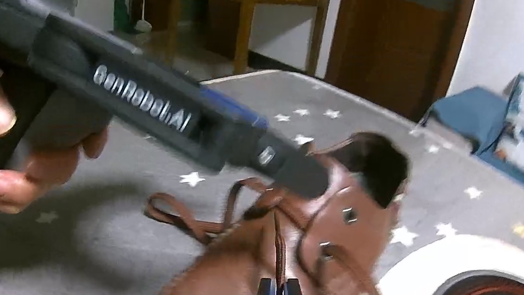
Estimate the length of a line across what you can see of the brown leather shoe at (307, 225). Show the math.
Physical size ≈ 17.4 cm
Edges: (182, 228), (395, 223)
Size in pixels = √((395 − 182)² + (228 − 223)²) = 213 px
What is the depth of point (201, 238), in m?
0.288
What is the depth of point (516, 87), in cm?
143.6
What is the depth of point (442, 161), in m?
0.485
